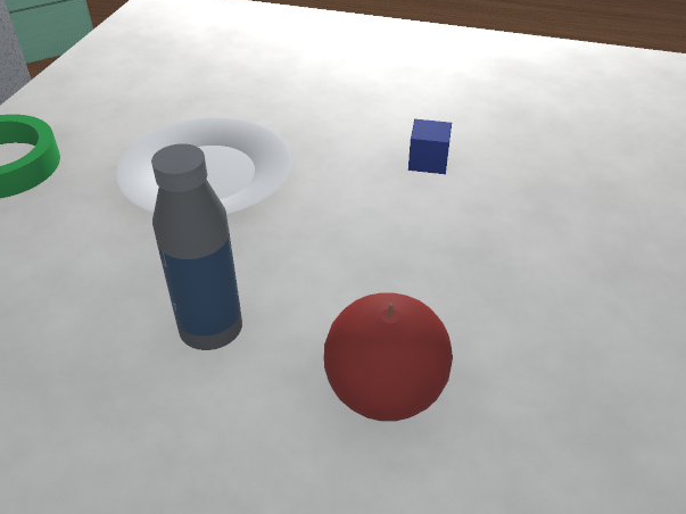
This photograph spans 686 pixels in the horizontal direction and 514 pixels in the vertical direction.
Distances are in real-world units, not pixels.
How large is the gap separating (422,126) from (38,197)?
1.129 feet

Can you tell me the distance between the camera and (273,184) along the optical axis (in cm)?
60.3

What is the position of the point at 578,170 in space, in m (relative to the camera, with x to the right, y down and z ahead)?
(0.218, -0.080, 0.642)

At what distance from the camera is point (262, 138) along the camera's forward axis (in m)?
0.658

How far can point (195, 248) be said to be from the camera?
1.385 feet

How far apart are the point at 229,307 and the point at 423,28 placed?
0.529 metres

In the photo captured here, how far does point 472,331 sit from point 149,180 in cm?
31.3

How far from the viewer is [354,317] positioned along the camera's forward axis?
1.361 feet

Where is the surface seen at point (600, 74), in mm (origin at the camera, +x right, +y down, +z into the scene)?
(287, -204, 775)

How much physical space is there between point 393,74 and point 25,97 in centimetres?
39.1

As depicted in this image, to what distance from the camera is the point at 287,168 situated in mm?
619

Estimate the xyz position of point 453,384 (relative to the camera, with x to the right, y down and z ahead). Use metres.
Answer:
(0.073, 0.085, 0.464)

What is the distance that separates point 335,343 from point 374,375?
0.108ft

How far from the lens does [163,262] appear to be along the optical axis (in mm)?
441

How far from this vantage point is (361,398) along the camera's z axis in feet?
1.329

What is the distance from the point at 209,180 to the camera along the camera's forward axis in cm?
62.3

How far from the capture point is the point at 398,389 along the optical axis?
1.304 feet
